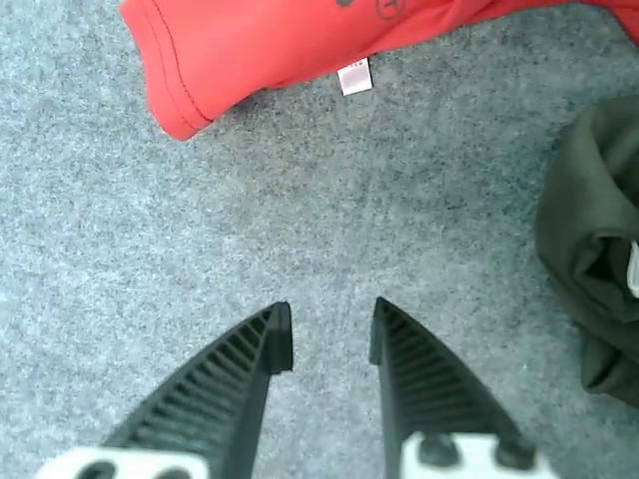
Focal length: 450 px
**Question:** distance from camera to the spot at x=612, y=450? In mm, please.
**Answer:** Approximately 222 mm

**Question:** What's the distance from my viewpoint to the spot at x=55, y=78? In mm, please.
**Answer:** Approximately 226 mm

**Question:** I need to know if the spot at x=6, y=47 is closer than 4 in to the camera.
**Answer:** No

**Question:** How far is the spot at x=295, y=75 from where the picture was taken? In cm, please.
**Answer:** Approximately 17.2 cm

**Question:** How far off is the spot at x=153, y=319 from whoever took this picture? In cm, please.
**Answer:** Approximately 23.6 cm

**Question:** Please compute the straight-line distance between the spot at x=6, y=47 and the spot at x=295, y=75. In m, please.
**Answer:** Approximately 0.162 m

